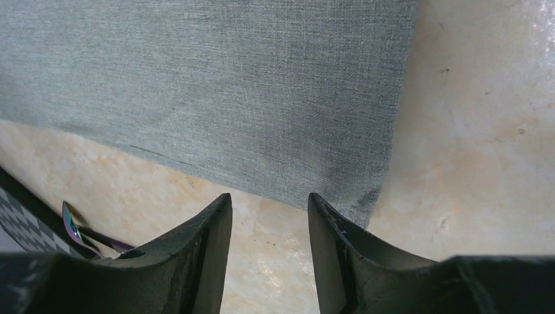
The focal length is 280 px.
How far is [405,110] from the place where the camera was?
0.12m

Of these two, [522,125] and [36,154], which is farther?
[36,154]

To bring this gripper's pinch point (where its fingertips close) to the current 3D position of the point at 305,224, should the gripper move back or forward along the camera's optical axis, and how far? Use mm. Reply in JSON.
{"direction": "forward", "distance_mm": 42}

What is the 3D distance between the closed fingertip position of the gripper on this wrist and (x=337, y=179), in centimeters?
3.9

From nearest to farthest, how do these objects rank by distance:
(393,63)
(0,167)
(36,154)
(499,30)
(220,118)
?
(499,30) < (393,63) < (220,118) < (36,154) < (0,167)

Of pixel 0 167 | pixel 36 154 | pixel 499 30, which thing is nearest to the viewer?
pixel 499 30

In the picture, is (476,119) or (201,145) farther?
(201,145)

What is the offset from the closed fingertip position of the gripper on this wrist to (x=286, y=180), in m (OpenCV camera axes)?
(0.010, -0.007, 0.028)

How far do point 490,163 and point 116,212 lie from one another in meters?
0.37

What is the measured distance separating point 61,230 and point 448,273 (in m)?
0.56

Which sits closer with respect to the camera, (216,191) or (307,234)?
(307,234)

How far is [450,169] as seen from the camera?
127 mm

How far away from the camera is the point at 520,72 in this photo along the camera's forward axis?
9.9 cm

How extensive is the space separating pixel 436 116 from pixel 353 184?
2.14 inches

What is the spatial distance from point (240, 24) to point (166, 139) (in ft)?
0.36

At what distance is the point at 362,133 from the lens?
137 millimetres

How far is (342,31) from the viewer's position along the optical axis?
0.390 feet

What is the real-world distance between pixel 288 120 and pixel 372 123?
0.04m

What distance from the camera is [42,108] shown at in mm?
284

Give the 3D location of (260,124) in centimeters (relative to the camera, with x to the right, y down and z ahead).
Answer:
(-1.0, -2.0, 16.5)

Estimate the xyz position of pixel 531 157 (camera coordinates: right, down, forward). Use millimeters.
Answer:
(100, -1, 110)

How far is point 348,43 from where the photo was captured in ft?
0.39

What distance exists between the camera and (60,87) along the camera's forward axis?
9.77 inches

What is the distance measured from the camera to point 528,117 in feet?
0.34

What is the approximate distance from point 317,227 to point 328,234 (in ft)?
0.07

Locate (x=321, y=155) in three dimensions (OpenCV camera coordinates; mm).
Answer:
(24, -2, 155)

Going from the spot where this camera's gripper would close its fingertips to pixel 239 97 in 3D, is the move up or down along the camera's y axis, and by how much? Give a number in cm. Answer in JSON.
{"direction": "up", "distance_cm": 5.6}
